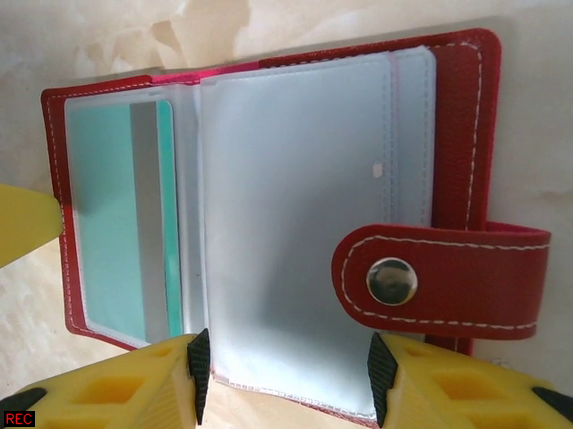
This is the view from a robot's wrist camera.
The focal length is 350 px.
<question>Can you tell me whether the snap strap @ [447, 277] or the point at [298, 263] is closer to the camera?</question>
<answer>For the snap strap @ [447, 277] versus the point at [298, 263], closer to the camera is the snap strap @ [447, 277].</answer>
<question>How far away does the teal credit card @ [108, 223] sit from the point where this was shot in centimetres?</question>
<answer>Looking through the camera, the teal credit card @ [108, 223] is about 13.2 centimeters away.</answer>
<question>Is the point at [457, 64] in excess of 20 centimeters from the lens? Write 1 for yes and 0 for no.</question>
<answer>0</answer>
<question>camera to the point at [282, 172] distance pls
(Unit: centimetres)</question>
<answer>From the look of it, the point at [282, 172] is 9.5 centimeters from the camera.</answer>
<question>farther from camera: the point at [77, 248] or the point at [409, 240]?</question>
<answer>Of the point at [77, 248] and the point at [409, 240], the camera is farther from the point at [77, 248].</answer>
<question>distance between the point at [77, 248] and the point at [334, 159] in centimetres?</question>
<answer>The point at [77, 248] and the point at [334, 159] are 11.6 centimeters apart.</answer>
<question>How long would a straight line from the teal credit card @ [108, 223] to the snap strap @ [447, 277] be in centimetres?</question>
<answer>In the real scene, the teal credit card @ [108, 223] and the snap strap @ [447, 277] are separated by 11.6 centimeters, point to point.</answer>
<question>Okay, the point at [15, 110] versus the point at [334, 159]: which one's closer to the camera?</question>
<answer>In the comparison between the point at [15, 110] and the point at [334, 159], the closer to the camera is the point at [334, 159].</answer>
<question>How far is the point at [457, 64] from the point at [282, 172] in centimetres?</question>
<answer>The distance from the point at [457, 64] to the point at [282, 172] is 4.8 centimeters.</answer>
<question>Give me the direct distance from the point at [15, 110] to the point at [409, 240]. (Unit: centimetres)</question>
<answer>The segment joining the point at [15, 110] and the point at [409, 240] has a length of 18.7 centimeters.</answer>
